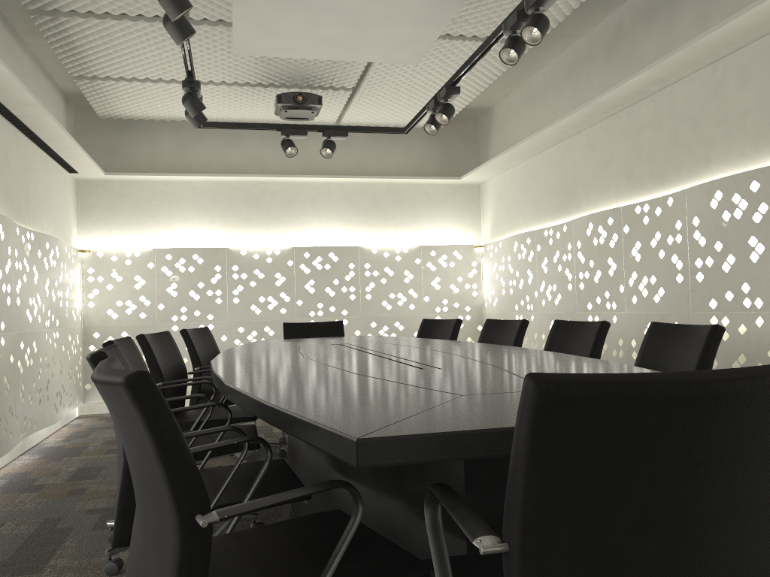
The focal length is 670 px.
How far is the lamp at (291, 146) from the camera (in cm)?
453.7
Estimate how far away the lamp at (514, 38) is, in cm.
289.4
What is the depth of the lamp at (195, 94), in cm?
356.5
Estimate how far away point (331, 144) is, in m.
4.550
